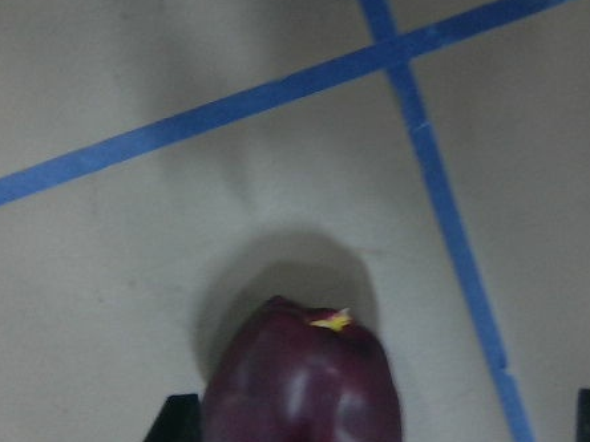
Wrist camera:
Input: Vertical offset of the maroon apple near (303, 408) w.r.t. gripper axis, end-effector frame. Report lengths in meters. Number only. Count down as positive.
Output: +0.028
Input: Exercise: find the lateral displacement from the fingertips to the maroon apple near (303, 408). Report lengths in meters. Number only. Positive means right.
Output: -0.025
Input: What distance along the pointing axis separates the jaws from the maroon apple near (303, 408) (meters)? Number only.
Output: 0.055
